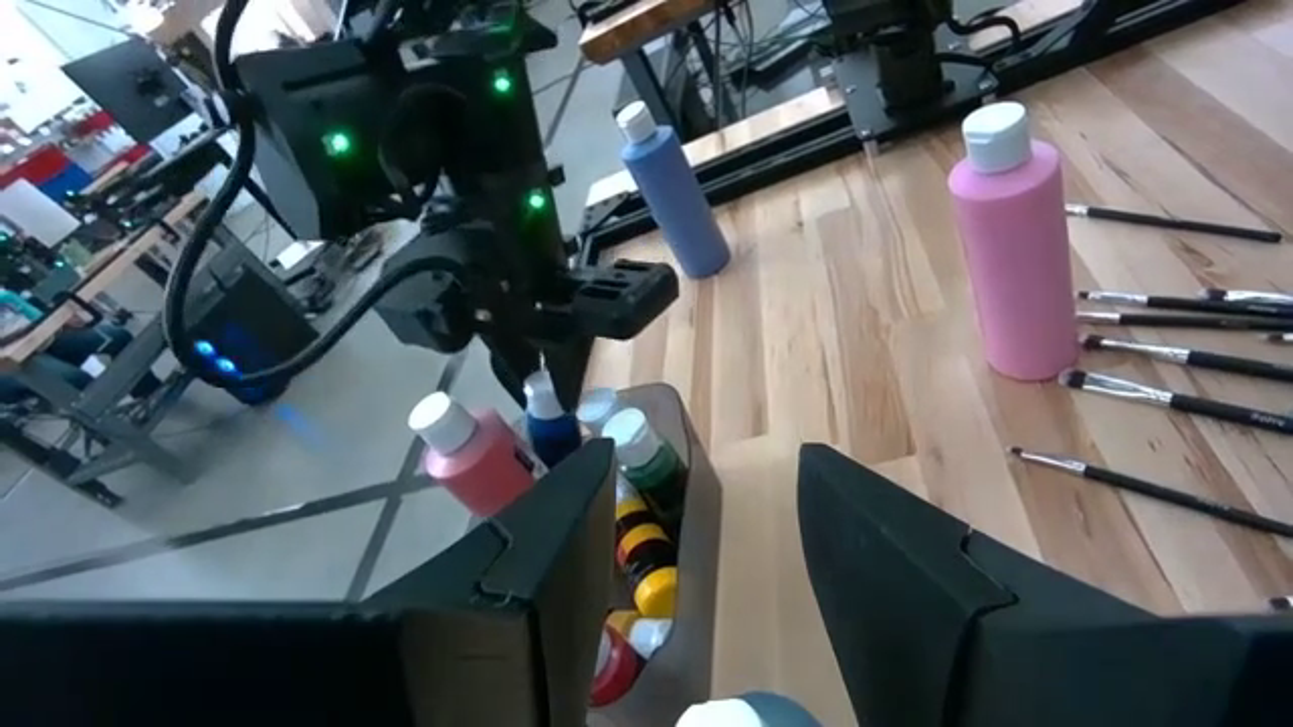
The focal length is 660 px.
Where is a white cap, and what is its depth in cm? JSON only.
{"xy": [995, 128], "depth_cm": 30.1}
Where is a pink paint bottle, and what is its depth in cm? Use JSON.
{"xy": [1003, 182], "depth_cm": 30.9}
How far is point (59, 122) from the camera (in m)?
3.516
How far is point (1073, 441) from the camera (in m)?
0.350
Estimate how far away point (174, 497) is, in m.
2.867
